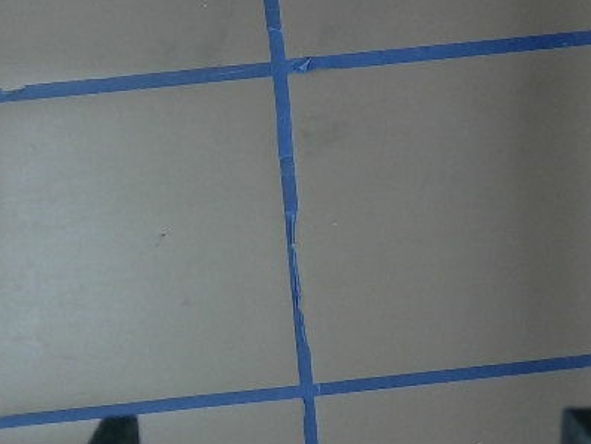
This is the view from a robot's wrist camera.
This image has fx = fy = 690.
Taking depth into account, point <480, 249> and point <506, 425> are 142 mm apart.
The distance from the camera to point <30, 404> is 521 mm.
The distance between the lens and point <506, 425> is 541 mm.
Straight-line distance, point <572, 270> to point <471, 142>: 124 mm.
